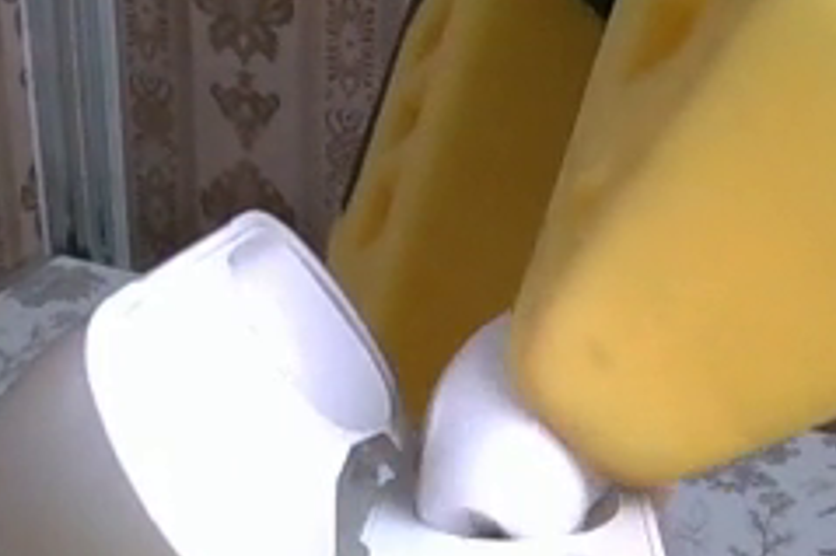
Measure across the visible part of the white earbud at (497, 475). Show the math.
Real size ~ 1.3 cm
Opposite edges: (441, 381), (534, 537)
Size in the image = sqrt((534 - 441)**2 + (537 - 381)**2) = 182 px
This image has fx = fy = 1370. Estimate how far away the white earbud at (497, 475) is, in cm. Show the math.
Distance = focal length * real size / size in the image = 1370 * 1.3 / 182 = 9.8 cm
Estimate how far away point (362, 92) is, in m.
0.805
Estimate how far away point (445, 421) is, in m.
0.096
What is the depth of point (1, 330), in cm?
76.4
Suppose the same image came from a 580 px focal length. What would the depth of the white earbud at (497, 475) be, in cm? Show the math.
Distance = focal length * real size / size in the image = 580 * 1.3 / 182 = 4.1 cm
